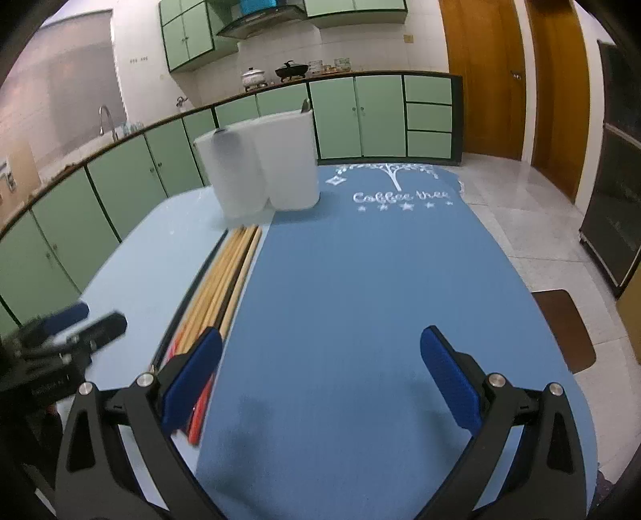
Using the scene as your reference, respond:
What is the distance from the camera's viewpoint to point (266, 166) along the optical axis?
280mm

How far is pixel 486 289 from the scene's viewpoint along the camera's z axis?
0.564 ft

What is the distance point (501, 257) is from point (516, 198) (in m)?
1.626

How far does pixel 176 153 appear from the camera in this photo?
1.500 m

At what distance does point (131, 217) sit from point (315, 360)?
5.430ft

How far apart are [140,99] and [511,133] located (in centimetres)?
368.9

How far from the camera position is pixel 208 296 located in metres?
0.206

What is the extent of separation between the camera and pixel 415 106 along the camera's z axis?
1.490m

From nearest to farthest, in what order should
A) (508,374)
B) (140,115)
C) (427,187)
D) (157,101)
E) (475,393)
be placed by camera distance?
1. (475,393)
2. (508,374)
3. (427,187)
4. (140,115)
5. (157,101)

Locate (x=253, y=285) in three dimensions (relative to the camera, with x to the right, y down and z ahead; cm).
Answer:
(-6.2, 2.1, 21.7)

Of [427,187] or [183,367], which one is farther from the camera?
[427,187]

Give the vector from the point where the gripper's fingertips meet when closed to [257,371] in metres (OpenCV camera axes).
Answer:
(-0.045, 0.038, 0.021)

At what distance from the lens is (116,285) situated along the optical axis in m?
0.251

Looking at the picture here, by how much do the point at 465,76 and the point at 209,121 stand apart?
2456 millimetres

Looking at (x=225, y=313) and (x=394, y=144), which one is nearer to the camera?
(x=225, y=313)

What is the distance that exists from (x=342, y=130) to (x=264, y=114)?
691mm

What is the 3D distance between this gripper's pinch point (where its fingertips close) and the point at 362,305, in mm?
61

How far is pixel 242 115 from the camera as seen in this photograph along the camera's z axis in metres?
1.824

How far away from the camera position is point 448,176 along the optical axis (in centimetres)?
39.0

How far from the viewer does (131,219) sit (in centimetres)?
121.9

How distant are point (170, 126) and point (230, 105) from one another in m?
0.624

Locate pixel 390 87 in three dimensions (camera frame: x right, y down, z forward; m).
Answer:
(0.510, -1.299, 1.441)

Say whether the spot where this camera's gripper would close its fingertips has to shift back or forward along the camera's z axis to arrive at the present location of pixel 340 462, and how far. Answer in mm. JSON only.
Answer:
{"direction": "back", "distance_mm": 30}

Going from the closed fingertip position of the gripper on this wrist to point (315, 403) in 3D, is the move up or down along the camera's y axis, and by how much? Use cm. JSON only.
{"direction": "down", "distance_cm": 4.8}

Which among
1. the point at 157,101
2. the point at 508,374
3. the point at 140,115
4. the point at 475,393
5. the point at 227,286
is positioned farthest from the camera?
the point at 157,101

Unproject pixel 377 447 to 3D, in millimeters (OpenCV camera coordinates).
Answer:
(30, 101, 103)

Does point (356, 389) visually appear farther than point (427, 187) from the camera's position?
No
